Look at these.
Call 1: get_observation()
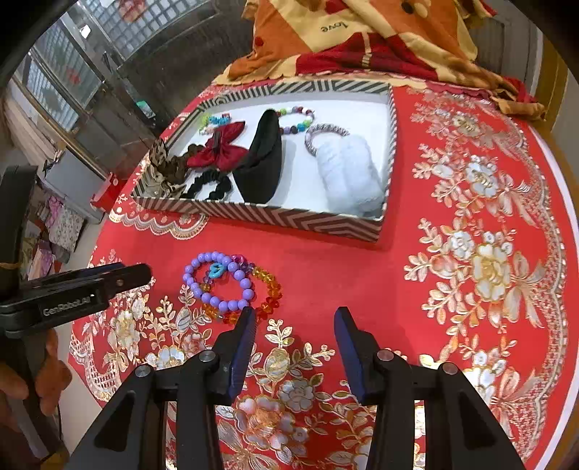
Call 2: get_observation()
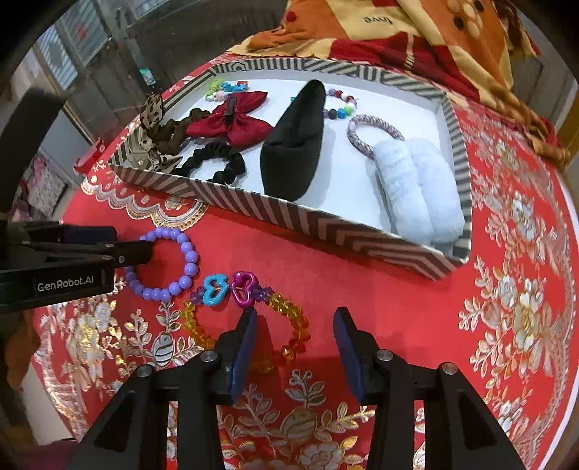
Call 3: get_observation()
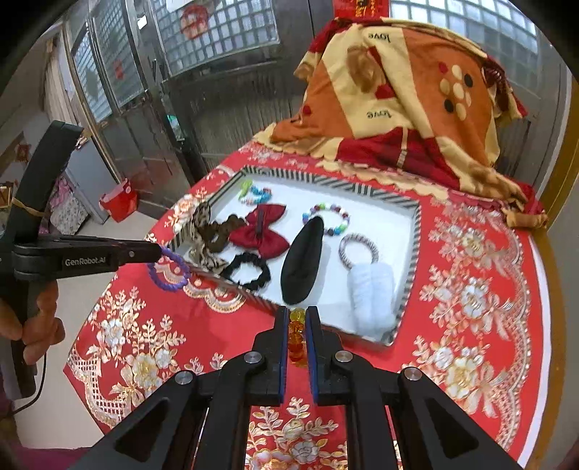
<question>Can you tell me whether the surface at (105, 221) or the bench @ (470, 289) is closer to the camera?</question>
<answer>the bench @ (470, 289)</answer>
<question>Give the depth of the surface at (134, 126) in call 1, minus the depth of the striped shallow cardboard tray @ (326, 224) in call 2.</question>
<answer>748 millimeters</answer>
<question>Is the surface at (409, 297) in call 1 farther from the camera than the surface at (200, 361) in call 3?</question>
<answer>no</answer>
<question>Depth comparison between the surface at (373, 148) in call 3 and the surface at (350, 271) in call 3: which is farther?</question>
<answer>the surface at (373, 148) in call 3</answer>
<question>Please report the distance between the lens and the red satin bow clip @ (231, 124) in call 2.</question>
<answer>182 millimeters</answer>
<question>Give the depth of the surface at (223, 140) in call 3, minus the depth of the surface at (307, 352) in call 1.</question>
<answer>801 millimeters</answer>
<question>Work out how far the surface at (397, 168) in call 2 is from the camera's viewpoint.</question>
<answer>124 millimeters</answer>
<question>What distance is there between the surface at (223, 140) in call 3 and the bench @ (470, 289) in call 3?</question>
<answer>1122 millimeters</answer>
